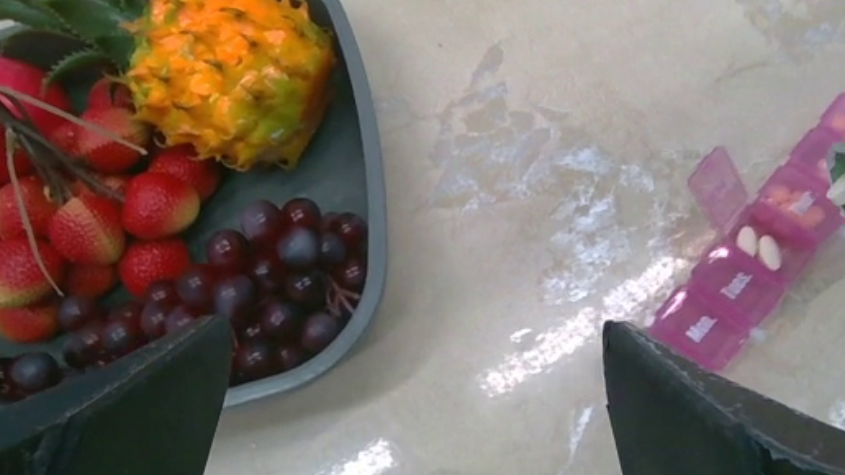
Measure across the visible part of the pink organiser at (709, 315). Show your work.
True span ≈ 7.5 cm
Opposite edges: (696, 167), (812, 258)
Span in the image = √((812 − 696)² + (258 − 167)²) = 147 px
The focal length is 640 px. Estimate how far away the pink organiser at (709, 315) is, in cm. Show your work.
Depth = focal length × true span ÷ span in the image = 640 × 7.5 ÷ 147 = 32.7 cm
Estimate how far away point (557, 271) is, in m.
0.349
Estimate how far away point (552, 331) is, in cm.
33.8
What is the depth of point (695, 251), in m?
0.343
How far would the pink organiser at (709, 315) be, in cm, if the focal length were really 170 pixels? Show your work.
Depth = focal length × true span ÷ span in the image = 170 × 7.5 ÷ 147 = 8.7 cm
